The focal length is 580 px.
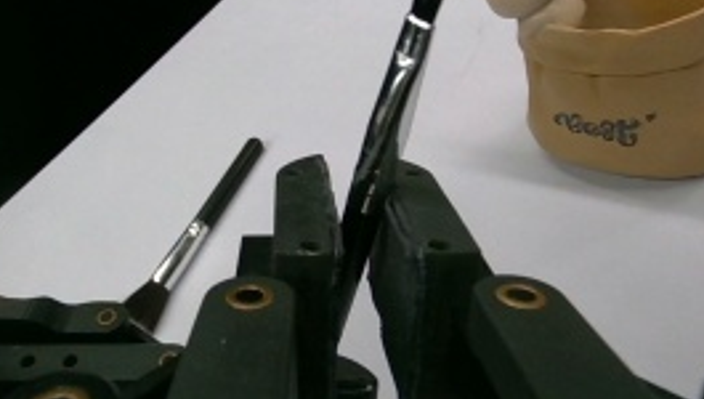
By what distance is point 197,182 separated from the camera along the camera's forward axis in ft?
1.289

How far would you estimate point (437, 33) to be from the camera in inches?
15.30

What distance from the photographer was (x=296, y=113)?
400 millimetres

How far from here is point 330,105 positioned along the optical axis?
38.6 centimetres

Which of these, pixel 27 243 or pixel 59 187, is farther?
pixel 59 187

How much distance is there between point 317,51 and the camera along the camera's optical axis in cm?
44.4

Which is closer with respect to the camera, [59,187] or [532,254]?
[532,254]

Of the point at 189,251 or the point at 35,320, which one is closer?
the point at 35,320

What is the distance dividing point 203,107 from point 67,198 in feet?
0.452

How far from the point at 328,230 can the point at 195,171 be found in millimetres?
342

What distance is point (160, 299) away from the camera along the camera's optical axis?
31.7 cm

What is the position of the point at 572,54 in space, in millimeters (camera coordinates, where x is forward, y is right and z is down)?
(212, 78, -52)

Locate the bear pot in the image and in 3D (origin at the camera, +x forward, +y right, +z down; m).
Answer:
[654, 51], at (0.197, 0.099, -0.049)

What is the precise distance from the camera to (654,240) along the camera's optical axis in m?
0.229

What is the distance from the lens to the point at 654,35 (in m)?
0.192

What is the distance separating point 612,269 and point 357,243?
16.7 cm

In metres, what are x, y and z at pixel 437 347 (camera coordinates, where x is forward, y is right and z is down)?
(0.080, 0.011, 0.020)

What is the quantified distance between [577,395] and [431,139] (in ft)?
0.884
